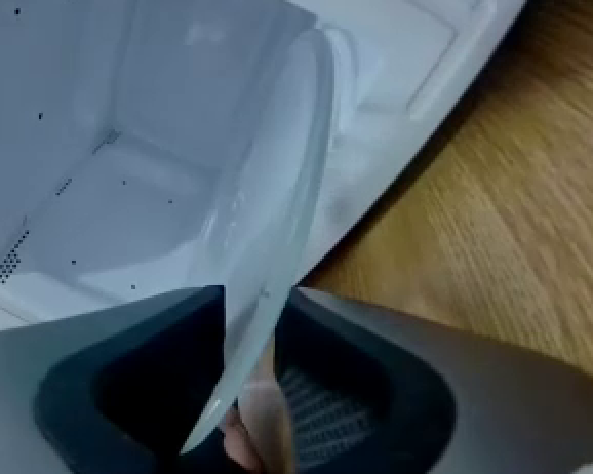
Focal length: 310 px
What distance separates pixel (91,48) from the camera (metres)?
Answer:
0.228 m
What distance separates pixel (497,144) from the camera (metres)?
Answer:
0.090 m
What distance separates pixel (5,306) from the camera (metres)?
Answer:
0.203 m
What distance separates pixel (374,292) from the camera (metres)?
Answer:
0.134 m
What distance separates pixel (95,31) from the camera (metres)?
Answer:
0.216 m
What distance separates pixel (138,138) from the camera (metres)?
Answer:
0.368 m
